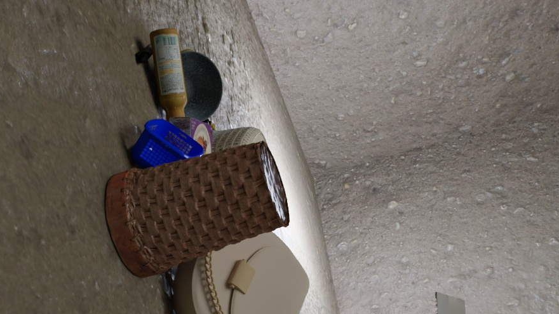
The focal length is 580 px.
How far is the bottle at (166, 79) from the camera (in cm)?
107.0
